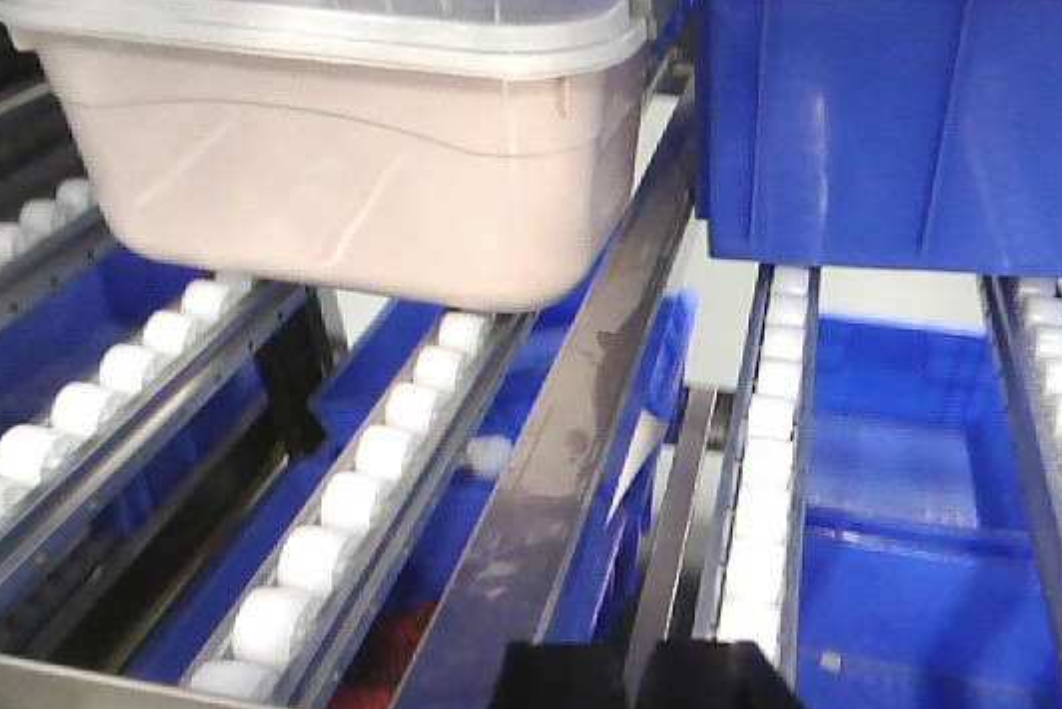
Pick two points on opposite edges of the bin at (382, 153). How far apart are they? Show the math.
True size: about 28.7 cm
Opposite edges: (82, 153), (635, 153)
Size in pixels = 635 - 82 = 553 px
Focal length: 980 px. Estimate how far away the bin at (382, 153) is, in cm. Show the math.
Depth = focal length * true size / size in pixels = 980 * 28.7 / 553 = 50.9 cm
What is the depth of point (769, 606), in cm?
37.9
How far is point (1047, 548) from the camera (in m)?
0.439
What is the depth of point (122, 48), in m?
0.460
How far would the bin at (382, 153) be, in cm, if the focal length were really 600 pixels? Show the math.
Depth = focal length * true size / size in pixels = 600 * 28.7 / 553 = 31.1 cm
